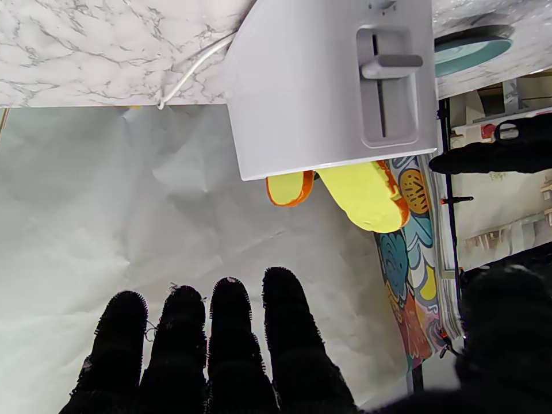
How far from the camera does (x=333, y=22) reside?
0.758ft

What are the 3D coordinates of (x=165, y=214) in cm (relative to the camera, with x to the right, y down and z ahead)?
(-32.3, 2.3, 88.5)

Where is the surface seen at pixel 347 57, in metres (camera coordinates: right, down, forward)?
(0.050, -0.107, 0.236)

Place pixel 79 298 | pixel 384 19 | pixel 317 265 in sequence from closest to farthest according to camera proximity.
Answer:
pixel 384 19 → pixel 79 298 → pixel 317 265

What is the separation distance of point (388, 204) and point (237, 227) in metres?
0.68

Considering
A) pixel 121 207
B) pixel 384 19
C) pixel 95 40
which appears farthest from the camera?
pixel 121 207

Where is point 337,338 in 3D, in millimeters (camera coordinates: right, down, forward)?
(193, 426, 1046)

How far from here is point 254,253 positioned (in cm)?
95.7

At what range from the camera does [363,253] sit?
1184 mm

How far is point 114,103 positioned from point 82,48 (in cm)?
21.2

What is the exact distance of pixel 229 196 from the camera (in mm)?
979

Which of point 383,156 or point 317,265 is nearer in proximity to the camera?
point 383,156

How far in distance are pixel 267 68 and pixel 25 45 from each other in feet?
0.81

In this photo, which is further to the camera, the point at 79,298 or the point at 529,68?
the point at 529,68

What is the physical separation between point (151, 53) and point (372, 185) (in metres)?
0.30

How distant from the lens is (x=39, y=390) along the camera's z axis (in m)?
0.63

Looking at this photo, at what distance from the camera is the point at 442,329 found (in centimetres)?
140.6

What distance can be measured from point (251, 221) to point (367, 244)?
47.7 centimetres

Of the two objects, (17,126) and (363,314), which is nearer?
(17,126)

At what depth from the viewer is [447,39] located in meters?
0.51

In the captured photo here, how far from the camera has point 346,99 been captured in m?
0.24

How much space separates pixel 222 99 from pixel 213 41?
0.25m

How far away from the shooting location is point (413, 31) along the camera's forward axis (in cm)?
25.9
